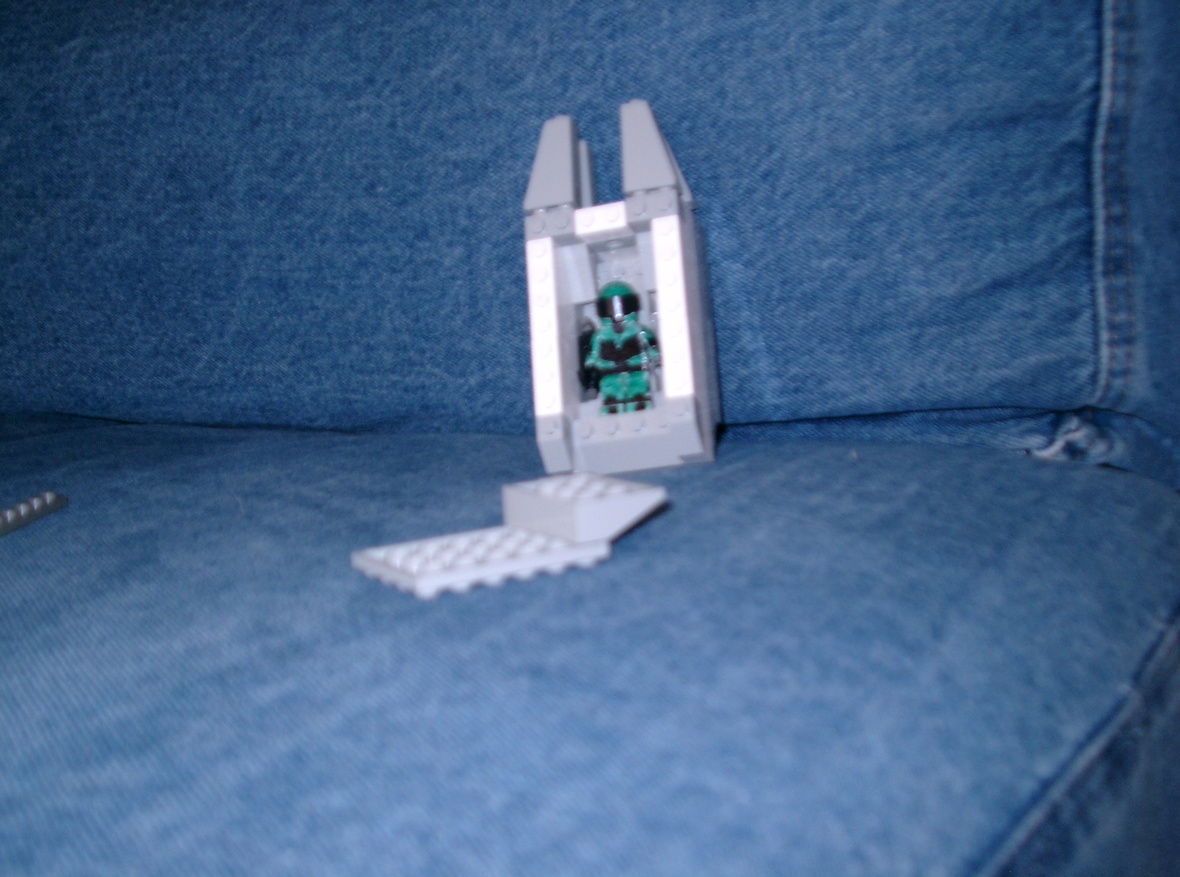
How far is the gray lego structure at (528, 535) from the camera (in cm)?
38.3
